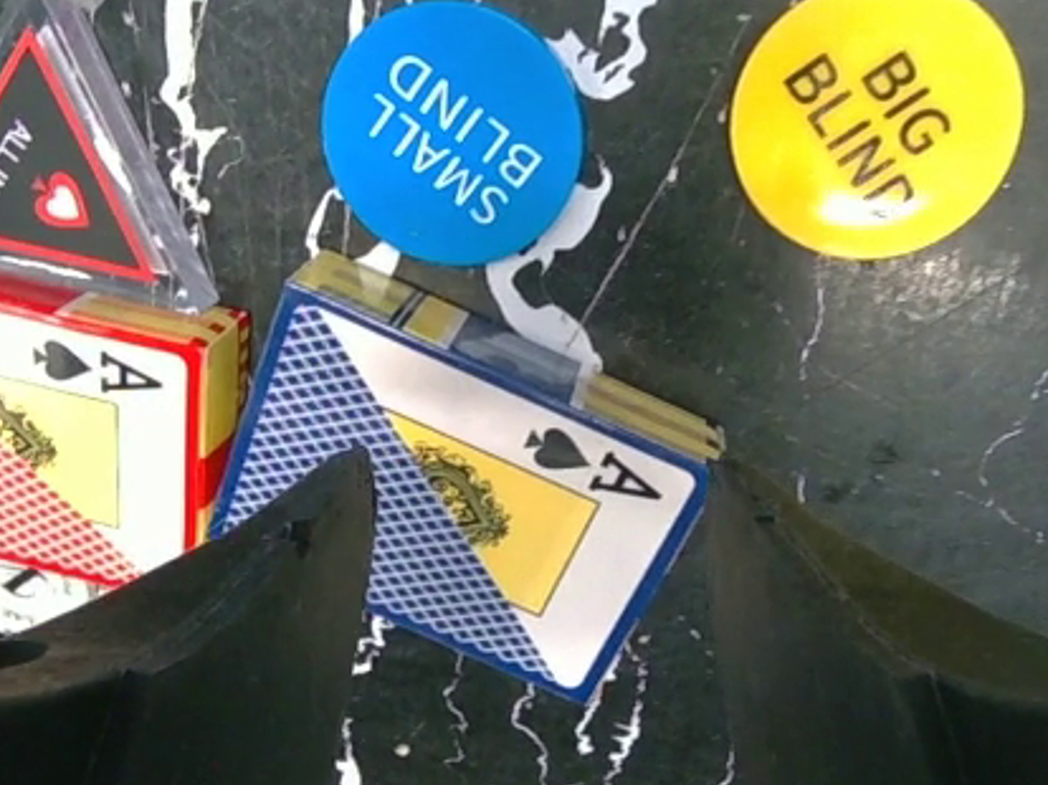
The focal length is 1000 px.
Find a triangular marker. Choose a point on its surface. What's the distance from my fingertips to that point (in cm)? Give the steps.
Where the fingertips would meet: pixel (535, 479), depth ~ 14.9 cm
Triangular marker: pixel (34, 183), depth ~ 19.8 cm
Forward = object depth - fingertip depth = 19.8 - 14.9 = 4.9 cm
Right of the fingertips ~ -10.1 cm
Down from the fingertips ~ -5.3 cm
Distance = sqrt(forward**2 + right**2 + down**2) = sqrt(4.9**2 + (-10.1)**2 + (-5.3)**2) = 12.4 cm
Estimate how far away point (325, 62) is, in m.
0.190
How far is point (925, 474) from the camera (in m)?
0.205
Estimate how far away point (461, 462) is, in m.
0.196
